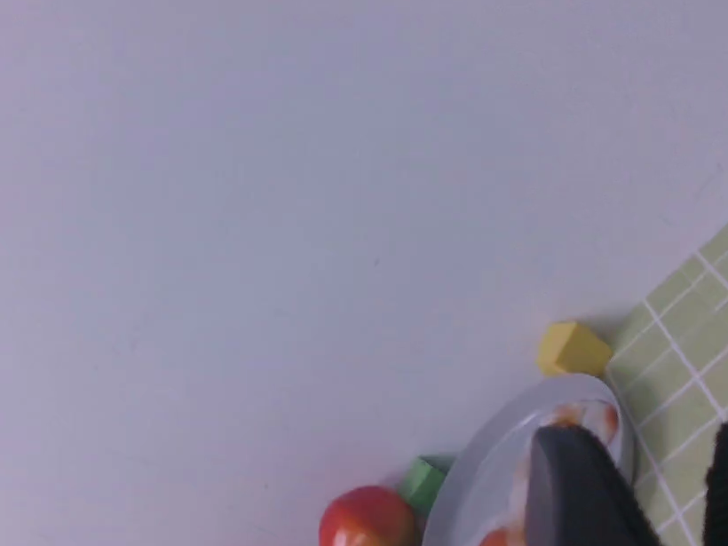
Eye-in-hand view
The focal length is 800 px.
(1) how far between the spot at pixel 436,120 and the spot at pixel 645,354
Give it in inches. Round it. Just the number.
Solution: 8
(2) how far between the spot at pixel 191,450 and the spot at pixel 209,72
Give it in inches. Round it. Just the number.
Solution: 12
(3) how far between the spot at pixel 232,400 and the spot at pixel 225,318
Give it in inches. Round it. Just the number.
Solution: 3
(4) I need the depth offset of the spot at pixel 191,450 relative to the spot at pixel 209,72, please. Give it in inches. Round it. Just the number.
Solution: 4
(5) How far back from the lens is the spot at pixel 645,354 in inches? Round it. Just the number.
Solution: 21
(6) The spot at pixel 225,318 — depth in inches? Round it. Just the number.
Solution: 24
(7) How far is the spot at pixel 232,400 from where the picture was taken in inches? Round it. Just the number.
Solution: 25
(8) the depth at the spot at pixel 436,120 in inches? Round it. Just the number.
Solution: 22
